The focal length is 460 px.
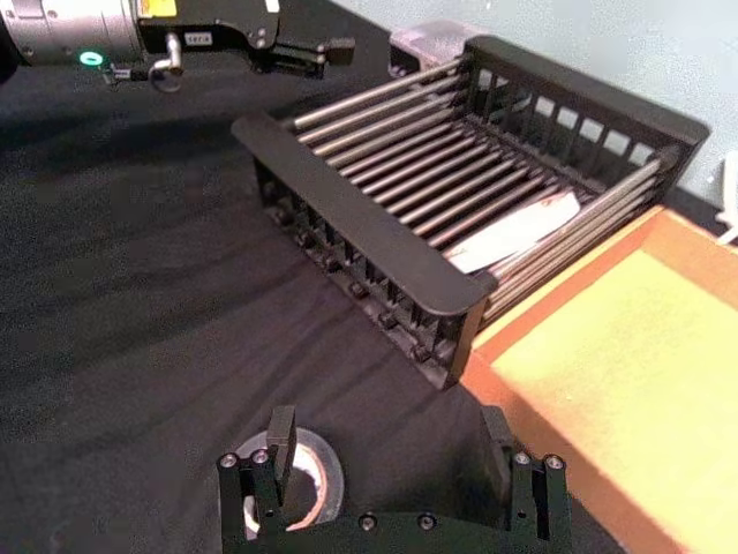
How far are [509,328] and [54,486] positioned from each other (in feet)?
0.87

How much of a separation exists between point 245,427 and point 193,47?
0.895 feet

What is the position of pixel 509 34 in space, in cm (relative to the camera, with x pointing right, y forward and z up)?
(15.5, 50.9, 28.2)

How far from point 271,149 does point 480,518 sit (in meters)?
0.25

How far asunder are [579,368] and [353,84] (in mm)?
422

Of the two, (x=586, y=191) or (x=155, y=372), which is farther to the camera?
(x=586, y=191)

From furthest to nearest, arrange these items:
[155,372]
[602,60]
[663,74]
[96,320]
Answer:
[602,60] > [663,74] > [96,320] > [155,372]

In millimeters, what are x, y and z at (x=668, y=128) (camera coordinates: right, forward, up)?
(206, 312, 108)

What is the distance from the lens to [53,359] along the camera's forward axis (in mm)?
292

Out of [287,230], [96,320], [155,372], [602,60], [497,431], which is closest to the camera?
[497,431]

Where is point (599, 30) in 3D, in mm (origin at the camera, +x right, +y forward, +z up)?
(215, 426, 240)

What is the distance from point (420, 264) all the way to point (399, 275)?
0.01 metres

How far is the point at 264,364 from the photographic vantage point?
0.950ft

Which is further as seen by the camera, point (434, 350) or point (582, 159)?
point (582, 159)

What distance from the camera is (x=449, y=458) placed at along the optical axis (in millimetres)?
250

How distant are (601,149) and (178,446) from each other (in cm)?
36.8

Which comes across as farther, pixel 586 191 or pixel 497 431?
pixel 586 191

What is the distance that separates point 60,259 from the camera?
1.152 ft

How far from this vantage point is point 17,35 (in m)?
0.30

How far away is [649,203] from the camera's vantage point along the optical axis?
1.113 ft

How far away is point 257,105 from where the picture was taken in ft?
1.68

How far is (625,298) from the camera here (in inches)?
12.72

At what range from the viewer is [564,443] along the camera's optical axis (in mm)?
221
